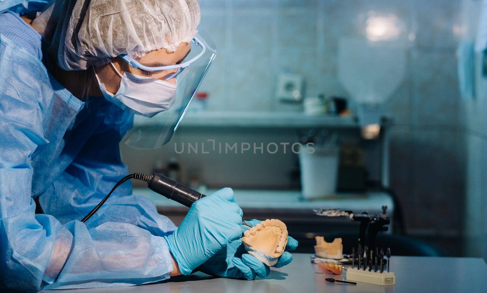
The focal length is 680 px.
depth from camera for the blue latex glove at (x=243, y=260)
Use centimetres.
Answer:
96.7 centimetres.
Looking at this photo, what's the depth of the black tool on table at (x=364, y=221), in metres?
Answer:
1.057 metres.
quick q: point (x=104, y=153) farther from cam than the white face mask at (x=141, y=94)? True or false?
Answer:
True.
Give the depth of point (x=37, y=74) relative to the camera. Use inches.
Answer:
37.8 inches.
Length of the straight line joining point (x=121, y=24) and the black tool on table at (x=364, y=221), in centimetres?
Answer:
47.4 centimetres.
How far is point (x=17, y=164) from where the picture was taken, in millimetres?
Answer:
905 millimetres.
